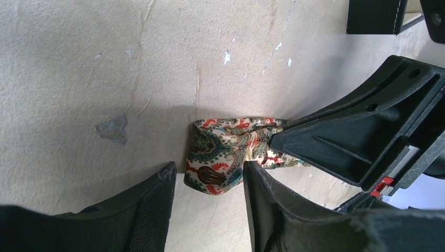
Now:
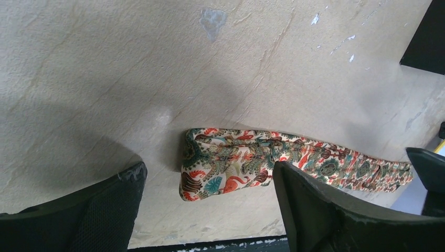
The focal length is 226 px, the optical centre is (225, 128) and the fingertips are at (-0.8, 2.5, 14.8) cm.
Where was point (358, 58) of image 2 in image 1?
[296, 57]
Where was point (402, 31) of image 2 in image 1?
[334, 6]
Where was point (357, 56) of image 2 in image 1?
[295, 57]
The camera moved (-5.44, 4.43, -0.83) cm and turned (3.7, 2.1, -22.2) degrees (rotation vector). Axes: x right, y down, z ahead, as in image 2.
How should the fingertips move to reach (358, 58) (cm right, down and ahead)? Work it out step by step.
In image 1: (296, 57)
Lens distortion: small
With the camera's turn undone = (296, 57) rotated by (-3.7, -2.1, 22.2) degrees = (304, 103)
Parallax in x = 304 − 358 = -54 px
Pixels from centre = 304 − 225 = 79 px
Depth = (focal length × move right − pixels from centre × move ahead) / parallax = (226 × (-5.44) − 79 × (-0.83)) / (-54) = (-1229.44 − (-65.57)) / (-54) = -1163.87 / (-54) = 21.6 cm
Right of the camera = (x − centre x) × depth / focal length = (358 − 225) × 21.6 / 226 = 12.7 cm
Down from the camera = (y − centre y) × depth / focal length = (58 − 128) × 21.6 / 226 = -6.7 cm
From the fingertips = (right, down, depth) − fingertips = (12.7, -6.7, 21.6) − (-0.8, 2.5, 14.8) = (13.5, -9.2, 6.8) cm
Between the fingers? no
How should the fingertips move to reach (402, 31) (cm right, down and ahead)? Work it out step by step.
In image 1: (334, 6)
Lens distortion: small
With the camera's turn undone = (334, 6) rotated by (-3.7, -2.1, 22.2) degrees = (355, 72)
Parallax in x = 355 − 402 = -47 px
Pixels from centre = 355 − 225 = 130 px
Depth = (focal length × move right − pixels from centre × move ahead) / parallax = (226 × (-5.44) − 130 × (-0.83)) / (-47) = (-1229.44 − (-107.9)) / (-47) = -1121.54 / (-47) = 23.9 cm
Right of the camera ≈ 18.9 cm
Down from the camera ≈ -10.3 cm
From the fingertips = (right, down, depth) − fingertips = (18.9, -10.3, 23.9) − (-0.8, 2.5, 14.8) = (19.7, -12.8, 9.1) cm
Between the fingers? no
